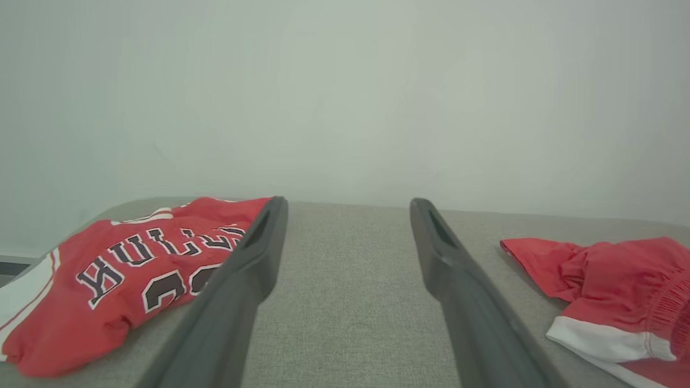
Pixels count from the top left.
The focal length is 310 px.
Question: Depth of the point at (296, 351) from the viewer? Measure in mm. Roughly is fine.
Answer: 246

Question: Find the depth of the point at (418, 43). Measure in mm. Roughly is fine.
Answer: 563

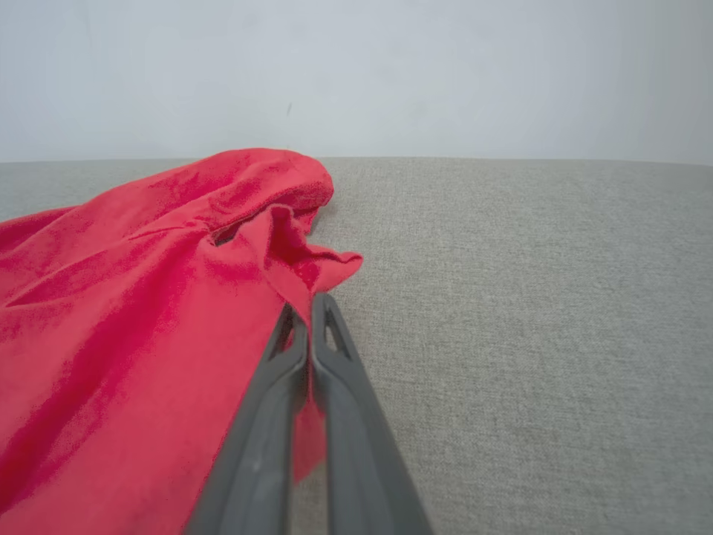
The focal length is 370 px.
Question: Depth of the point at (681, 53) from the viewer? Measure in mm. Roughly is fine.
Answer: 424

Question: Find the depth of the point at (83, 426). Measure in mm. Roughly is fine.
Answer: 129

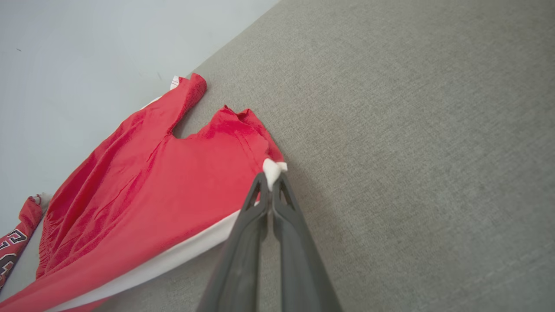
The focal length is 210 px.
Question: Depth of the point at (308, 25) from the viewer? Measure in mm. Roughly is fine.
Answer: 262

Question: Find the depth of the point at (252, 80). Measure in mm. Roughly is fine.
Answer: 253

